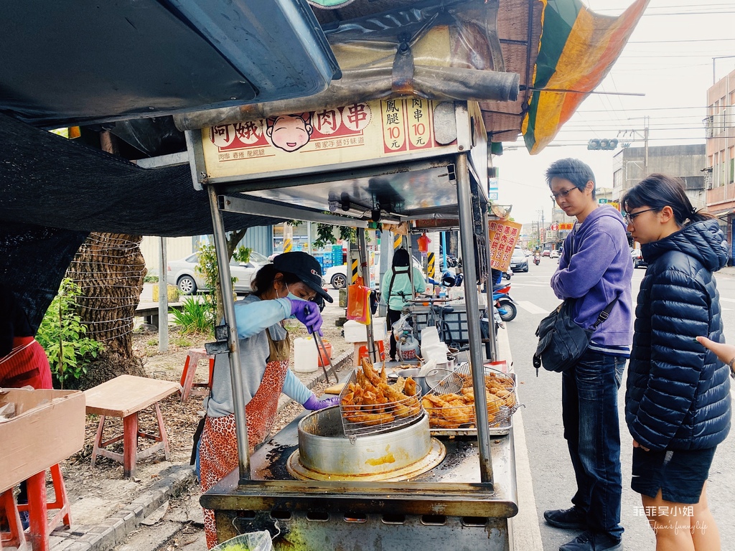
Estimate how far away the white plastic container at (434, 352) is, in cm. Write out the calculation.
Edges: (421, 352), (447, 352)
True span ≈ 23.0 cm
Span in pixels = 447 - 421 = 26 px
Focal length ≈ 480 px
Distance from the camera = focal length · true span / span in pixels = 480 · 23.0 / 26 = 424.6 cm
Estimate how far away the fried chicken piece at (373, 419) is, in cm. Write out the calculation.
Edges: (347, 417), (394, 420)
True span ≈ 21.8 cm
Span in pixels = √((394 - 347)² + (420 - 417)²) = 47 px
Distance from the camera = focal length · true span / span in pixels = 480 · 21.8 / 47 = 222.6 cm
